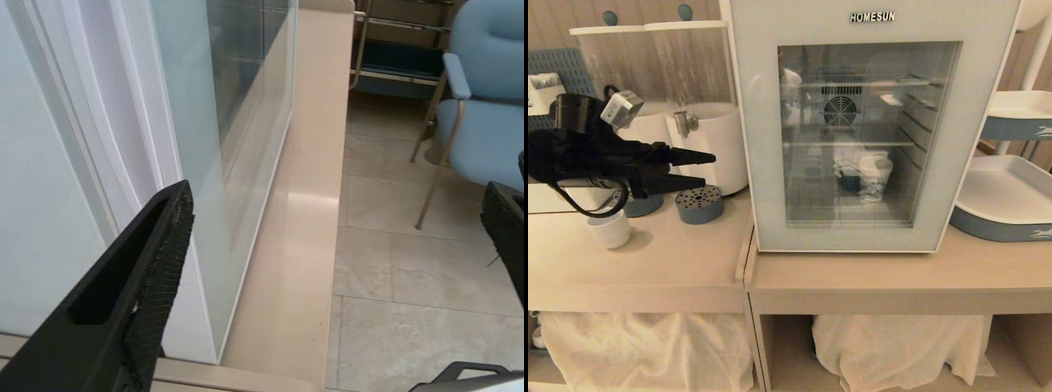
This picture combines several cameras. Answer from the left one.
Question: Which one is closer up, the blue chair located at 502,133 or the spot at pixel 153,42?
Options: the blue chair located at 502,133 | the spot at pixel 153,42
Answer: the spot at pixel 153,42

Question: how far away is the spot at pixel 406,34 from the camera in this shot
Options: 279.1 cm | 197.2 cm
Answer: 197.2 cm

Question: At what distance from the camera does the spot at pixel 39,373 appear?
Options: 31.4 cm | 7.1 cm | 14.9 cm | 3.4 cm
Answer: 7.1 cm

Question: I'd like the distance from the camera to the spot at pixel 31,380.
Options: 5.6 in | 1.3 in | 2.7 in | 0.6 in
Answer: 2.7 in

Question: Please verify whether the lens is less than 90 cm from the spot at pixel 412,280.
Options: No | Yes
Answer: No

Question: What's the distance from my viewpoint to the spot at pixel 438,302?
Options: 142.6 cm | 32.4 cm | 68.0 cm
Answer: 142.6 cm

